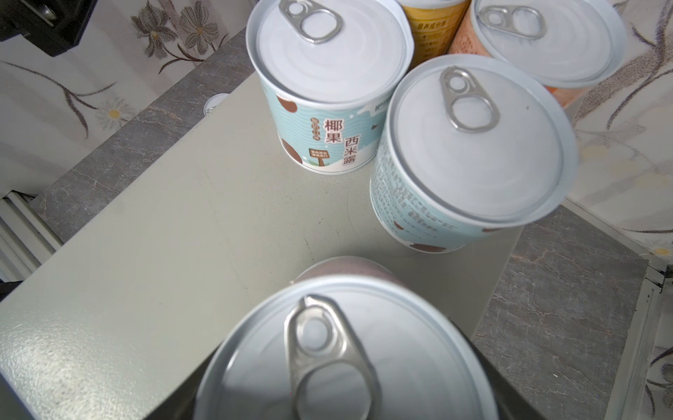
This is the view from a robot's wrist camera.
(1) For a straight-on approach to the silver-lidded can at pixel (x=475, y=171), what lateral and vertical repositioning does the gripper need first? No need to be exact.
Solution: right by 5 centimeters, up by 6 centimeters
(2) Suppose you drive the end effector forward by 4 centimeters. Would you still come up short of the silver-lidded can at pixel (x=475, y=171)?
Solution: nope
